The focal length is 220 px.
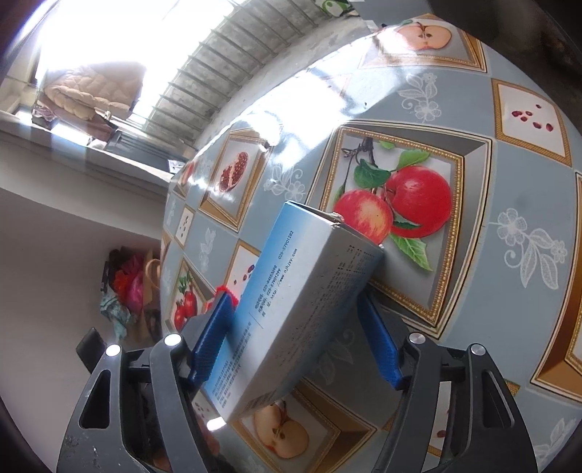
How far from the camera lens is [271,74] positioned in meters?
1.337

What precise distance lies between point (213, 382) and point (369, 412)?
0.315 ft

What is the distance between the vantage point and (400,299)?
11.2cm

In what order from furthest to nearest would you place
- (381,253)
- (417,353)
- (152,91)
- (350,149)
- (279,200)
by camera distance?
(152,91) → (279,200) → (350,149) → (381,253) → (417,353)

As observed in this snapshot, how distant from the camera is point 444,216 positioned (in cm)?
10.5

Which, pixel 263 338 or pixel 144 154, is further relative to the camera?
pixel 144 154

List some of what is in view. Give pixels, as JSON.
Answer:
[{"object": "fruit-print tablecloth", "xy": [509, 204]}]

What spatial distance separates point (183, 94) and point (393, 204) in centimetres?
215.6

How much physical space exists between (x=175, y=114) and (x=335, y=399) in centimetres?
229.9

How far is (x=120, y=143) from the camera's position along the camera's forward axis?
1.028 meters

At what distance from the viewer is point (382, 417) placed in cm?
9.7

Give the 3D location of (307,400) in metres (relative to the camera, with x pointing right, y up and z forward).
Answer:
(0.007, -0.115, 0.131)

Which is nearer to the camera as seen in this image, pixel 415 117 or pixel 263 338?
pixel 263 338

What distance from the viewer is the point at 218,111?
177.6 cm

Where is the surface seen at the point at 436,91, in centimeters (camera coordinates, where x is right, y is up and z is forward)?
(10.3, 11.1, 11.5)

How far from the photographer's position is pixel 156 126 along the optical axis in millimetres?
1636

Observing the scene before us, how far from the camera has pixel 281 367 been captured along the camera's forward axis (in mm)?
101

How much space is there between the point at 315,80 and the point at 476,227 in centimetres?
21.6
